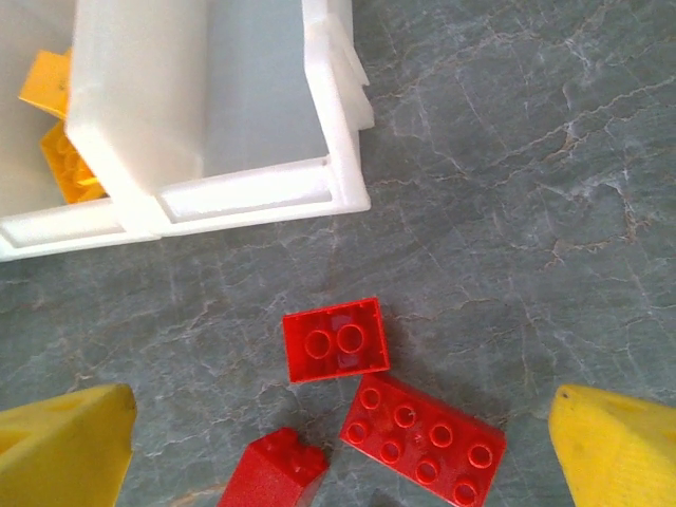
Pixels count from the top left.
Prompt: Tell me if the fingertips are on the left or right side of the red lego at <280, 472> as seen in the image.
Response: right

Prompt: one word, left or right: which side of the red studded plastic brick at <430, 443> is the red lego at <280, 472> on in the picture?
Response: left

